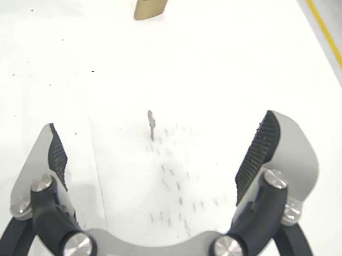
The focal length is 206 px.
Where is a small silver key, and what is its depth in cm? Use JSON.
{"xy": [151, 123], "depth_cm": 22.5}
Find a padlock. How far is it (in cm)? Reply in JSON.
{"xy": [151, 1], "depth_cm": 25.3}
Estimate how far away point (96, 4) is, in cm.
26.8
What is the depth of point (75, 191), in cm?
19.3
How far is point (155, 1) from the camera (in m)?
0.255
